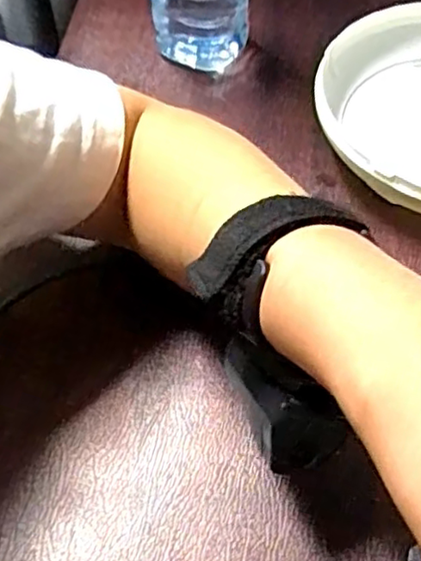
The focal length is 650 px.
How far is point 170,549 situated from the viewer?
28.1 cm

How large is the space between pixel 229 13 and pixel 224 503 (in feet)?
1.162

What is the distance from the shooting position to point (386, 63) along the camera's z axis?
0.485 meters

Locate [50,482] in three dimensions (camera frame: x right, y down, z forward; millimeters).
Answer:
(-73, 95, 307)

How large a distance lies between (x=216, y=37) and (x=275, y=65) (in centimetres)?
4.7

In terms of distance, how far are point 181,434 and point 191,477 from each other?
0.076ft

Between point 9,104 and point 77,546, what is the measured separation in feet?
0.613

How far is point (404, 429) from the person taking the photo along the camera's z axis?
5.96 inches

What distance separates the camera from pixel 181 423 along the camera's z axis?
32.1 centimetres

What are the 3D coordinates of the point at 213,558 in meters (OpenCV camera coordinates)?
(0.002, 0.122, 0.277)

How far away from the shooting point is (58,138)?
11.47 inches

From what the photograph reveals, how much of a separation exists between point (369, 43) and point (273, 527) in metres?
0.350

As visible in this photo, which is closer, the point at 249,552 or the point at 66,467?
the point at 249,552

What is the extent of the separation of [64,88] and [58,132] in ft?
0.078

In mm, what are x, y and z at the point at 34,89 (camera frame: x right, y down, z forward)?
(-70, -77, 291)

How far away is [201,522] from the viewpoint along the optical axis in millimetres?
288

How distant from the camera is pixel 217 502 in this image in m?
0.293

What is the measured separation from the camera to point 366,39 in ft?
1.554

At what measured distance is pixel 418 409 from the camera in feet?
0.494
